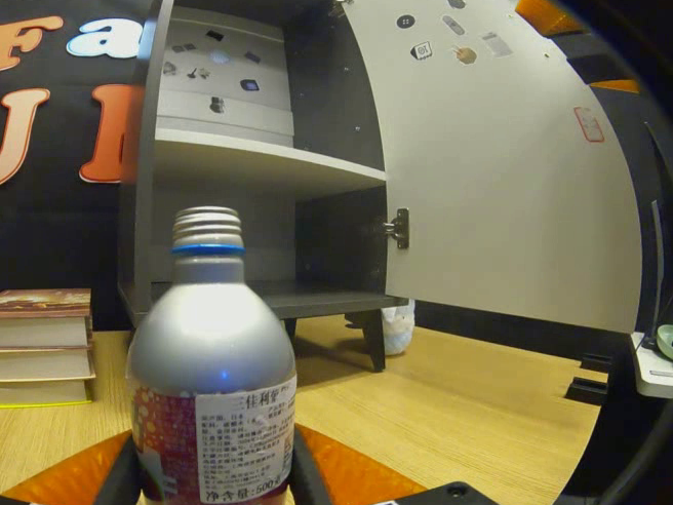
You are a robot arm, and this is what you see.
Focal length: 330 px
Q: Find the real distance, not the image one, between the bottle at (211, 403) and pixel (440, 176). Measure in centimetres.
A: ~42.5 centimeters
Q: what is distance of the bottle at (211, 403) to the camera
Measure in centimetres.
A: ~7.8 centimeters
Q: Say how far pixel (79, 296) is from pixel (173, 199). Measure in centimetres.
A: ~25.4 centimeters
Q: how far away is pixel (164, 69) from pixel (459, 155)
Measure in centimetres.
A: ~59.3 centimeters
